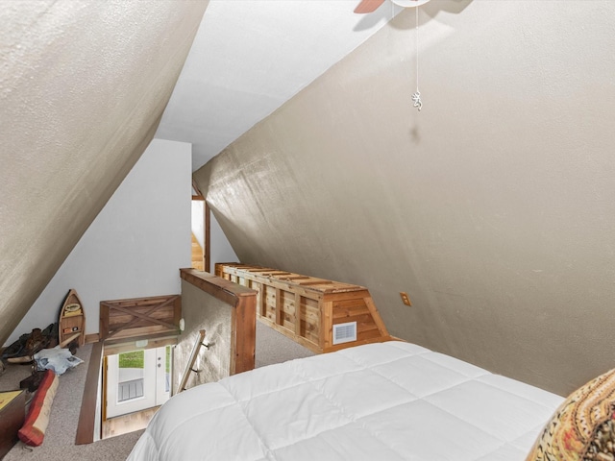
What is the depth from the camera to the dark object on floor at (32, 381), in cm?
267.2
